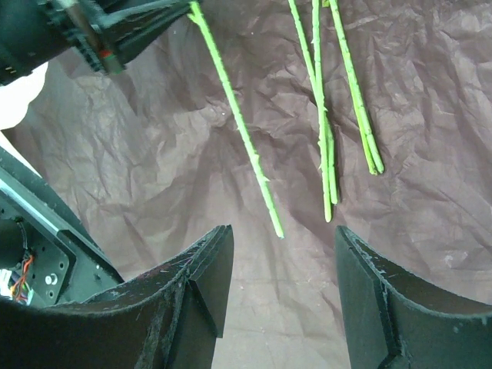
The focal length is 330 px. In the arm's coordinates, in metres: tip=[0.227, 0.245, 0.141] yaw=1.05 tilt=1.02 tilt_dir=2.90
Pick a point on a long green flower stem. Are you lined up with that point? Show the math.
Long green flower stem: at (195, 15)
Where the gripper would land if lowered vertically: (347, 225)
Error right in the picture: about -0.106 m
Error up in the picture: about 0.164 m
Picture right, in the arm's axes = (cos(yaw), sin(yaw)) = (cos(1.05), sin(1.05)) = (0.498, 0.867)
Picture up, in the arm's axes = (-sin(yaw), cos(yaw)) = (-0.867, 0.498)
Move = error right * picture right + error up * picture up = -0.106 * (0.498, 0.867) + 0.164 * (-0.867, 0.498) = (-0.195, -0.010) m
Goal = tip + move = (0.227, 0.245) + (-0.195, -0.010) = (0.032, 0.235) m
Length of the move = sqrt((-0.195)^2 + (-0.010)^2) = 0.195 m
Lined up (within 0.02 m)? 0.195 >= 0.02, so no
